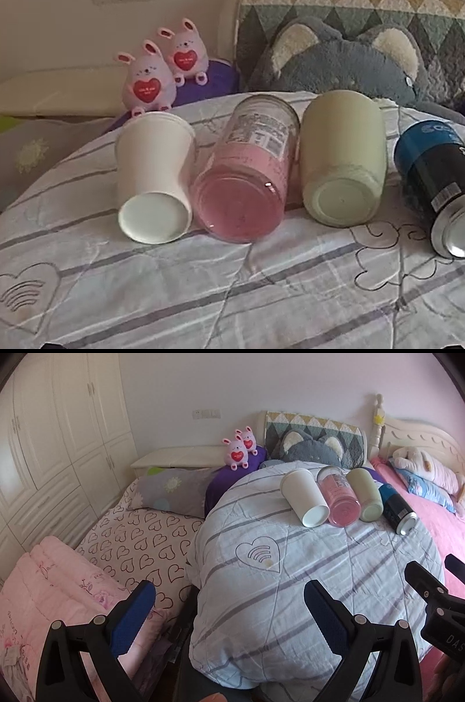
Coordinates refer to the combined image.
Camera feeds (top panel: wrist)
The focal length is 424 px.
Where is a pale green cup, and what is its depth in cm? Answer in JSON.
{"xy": [342, 165], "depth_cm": 29.7}
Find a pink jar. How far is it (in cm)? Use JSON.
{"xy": [248, 179], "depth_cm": 28.9}
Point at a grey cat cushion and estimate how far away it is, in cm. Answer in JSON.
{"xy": [341, 62], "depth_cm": 91.9}
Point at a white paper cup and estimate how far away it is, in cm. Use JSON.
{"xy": [155, 182], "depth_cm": 29.3}
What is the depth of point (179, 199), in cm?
29.4
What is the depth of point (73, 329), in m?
0.251
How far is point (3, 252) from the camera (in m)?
0.311
